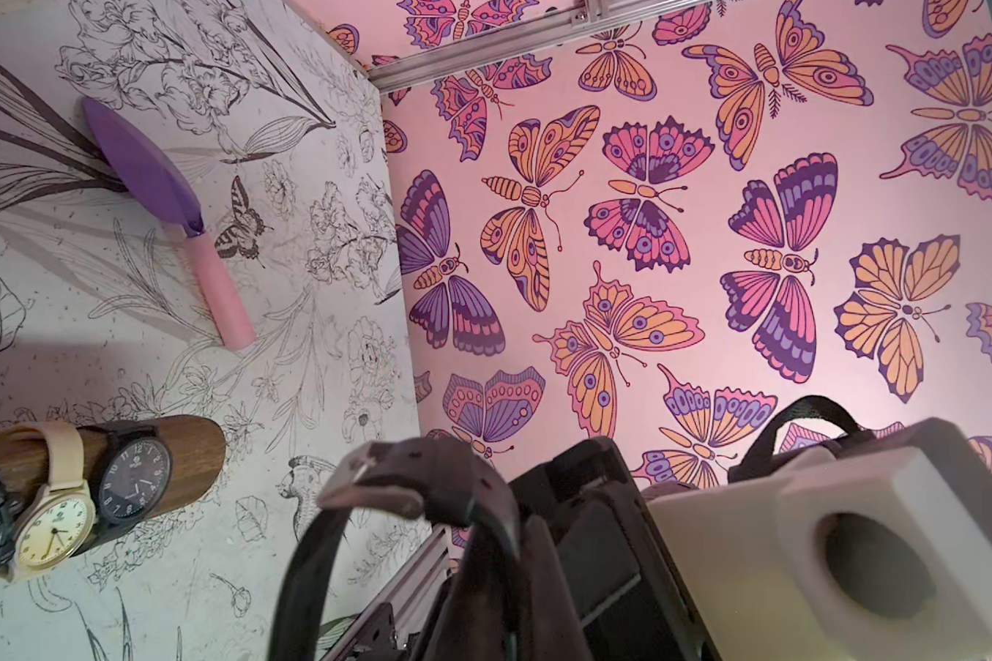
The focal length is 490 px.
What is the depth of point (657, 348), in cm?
77.5
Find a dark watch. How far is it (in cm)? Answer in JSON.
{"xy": [132, 468], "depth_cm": 25.8}
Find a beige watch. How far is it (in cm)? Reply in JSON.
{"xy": [54, 525], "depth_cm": 22.1}
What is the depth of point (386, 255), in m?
0.804
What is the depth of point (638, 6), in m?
0.797
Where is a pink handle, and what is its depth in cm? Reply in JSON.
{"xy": [220, 290], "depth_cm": 42.3}
